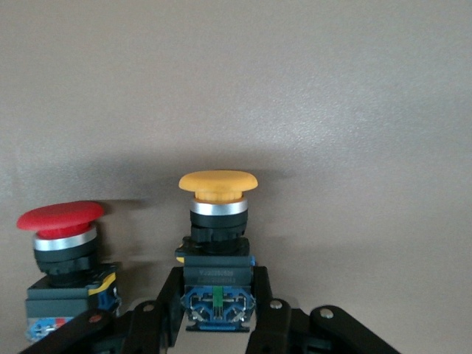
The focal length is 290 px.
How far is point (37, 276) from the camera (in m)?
0.171
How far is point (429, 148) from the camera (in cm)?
15.6
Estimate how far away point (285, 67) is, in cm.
15.5
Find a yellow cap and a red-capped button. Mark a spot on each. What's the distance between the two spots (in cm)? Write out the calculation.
Yellow cap: at (217, 183), depth ≈ 13.4 cm
Red-capped button: at (60, 217), depth ≈ 13.9 cm
Difference across the image ≈ 7.9 cm
Depth difference = 13.9 − 13.4 = 0.5 cm
Distance = √(difference across the image² + depth difference²) = √(7.9² + 0.5²) = 7.9 cm
